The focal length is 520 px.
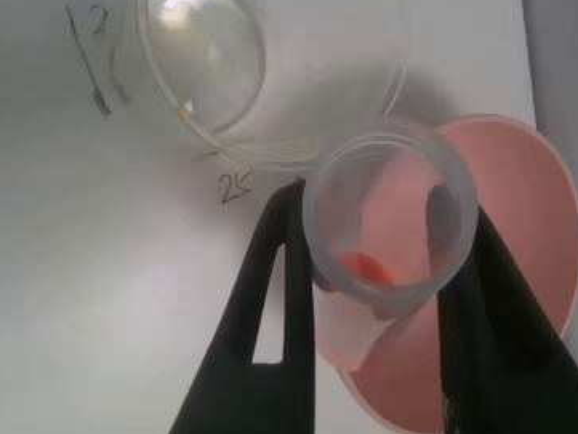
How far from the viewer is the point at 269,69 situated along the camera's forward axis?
0.820 ft

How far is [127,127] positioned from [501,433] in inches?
7.86

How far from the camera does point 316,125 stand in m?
0.265

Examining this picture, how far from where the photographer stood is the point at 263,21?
245 millimetres

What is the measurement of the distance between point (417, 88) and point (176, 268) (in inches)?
6.38

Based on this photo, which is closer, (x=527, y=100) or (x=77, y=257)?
(x=77, y=257)

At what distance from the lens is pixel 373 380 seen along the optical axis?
24.5 cm

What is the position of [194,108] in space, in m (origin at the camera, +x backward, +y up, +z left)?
(-0.238, 0.049, 0.042)

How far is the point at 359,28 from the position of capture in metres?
0.267

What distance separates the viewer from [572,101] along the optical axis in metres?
0.303

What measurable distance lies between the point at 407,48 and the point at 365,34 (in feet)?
0.090

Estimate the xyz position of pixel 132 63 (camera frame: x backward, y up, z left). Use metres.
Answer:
(-0.224, 0.065, 0.065)

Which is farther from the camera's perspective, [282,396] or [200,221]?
[200,221]

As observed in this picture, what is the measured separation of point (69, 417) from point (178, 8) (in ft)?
0.612

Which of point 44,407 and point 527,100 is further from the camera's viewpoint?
point 527,100

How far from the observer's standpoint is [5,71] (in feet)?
0.678

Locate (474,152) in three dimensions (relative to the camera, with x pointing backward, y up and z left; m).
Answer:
(-0.253, 0.032, -0.093)

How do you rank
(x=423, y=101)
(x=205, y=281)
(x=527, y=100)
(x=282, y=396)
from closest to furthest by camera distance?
(x=282, y=396)
(x=205, y=281)
(x=423, y=101)
(x=527, y=100)

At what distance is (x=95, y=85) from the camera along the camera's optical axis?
22.0 cm

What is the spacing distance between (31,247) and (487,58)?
26.4cm

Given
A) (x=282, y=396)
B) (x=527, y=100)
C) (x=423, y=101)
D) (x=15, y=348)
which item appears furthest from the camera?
(x=527, y=100)

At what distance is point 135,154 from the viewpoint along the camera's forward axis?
0.759 feet

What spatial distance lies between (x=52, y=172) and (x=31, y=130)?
0.058 ft
